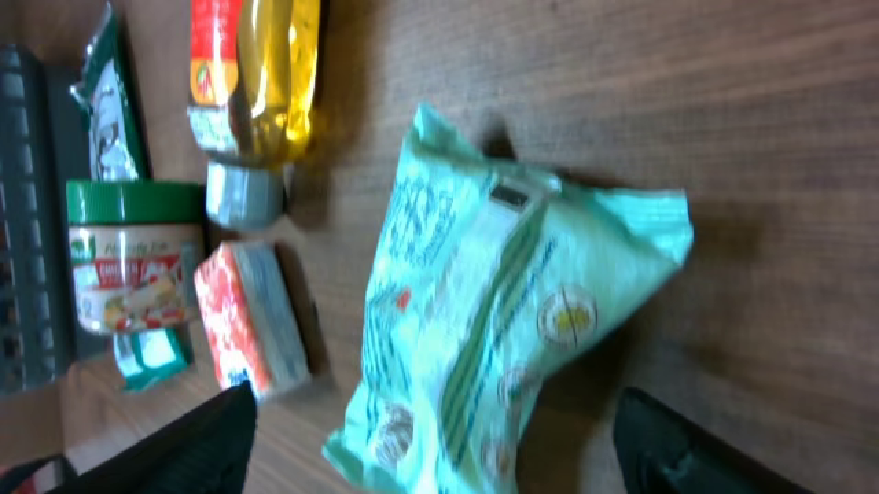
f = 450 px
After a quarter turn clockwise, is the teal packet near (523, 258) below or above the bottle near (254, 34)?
Below
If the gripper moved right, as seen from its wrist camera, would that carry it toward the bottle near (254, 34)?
No
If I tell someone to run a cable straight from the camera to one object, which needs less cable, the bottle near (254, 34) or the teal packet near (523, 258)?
The teal packet
